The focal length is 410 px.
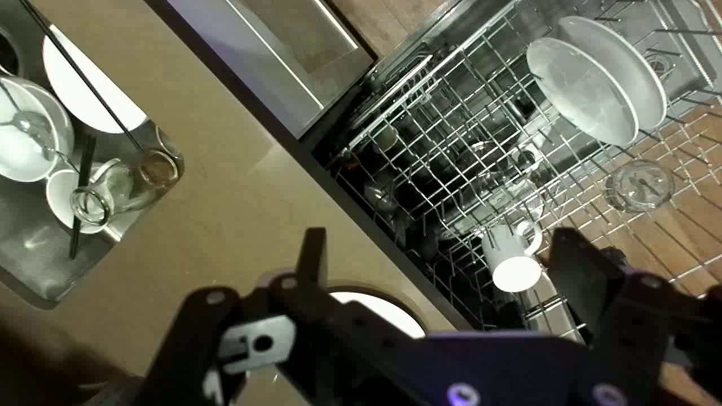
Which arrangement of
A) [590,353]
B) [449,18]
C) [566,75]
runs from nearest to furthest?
1. [590,353]
2. [566,75]
3. [449,18]

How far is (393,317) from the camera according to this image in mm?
501

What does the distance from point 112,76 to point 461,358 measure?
499mm

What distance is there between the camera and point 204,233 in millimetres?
510

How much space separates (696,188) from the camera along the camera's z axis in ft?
2.297

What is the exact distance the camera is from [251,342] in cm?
11.2

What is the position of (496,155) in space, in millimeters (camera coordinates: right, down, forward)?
(241, -87, 751)

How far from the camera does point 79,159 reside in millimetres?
652

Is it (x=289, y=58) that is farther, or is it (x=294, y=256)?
(x=289, y=58)

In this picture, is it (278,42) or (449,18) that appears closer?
(278,42)

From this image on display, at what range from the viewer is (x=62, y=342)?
0.637m

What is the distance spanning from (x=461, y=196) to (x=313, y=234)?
652mm

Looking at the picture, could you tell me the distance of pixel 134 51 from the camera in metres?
0.434

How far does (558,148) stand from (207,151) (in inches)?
21.67

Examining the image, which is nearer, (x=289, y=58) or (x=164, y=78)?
(x=164, y=78)

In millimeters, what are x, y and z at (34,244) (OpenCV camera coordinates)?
(-531, 65, 669)

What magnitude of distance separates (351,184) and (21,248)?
0.535 metres

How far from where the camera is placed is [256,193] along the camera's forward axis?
1.560ft

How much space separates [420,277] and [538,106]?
38.9 centimetres

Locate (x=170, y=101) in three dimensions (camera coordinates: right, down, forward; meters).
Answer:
(-0.210, -0.112, 0.450)

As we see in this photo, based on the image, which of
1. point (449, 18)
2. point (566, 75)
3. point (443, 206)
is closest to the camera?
point (566, 75)

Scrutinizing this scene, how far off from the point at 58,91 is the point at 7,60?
0.394 ft

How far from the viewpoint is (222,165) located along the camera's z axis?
18.47 inches
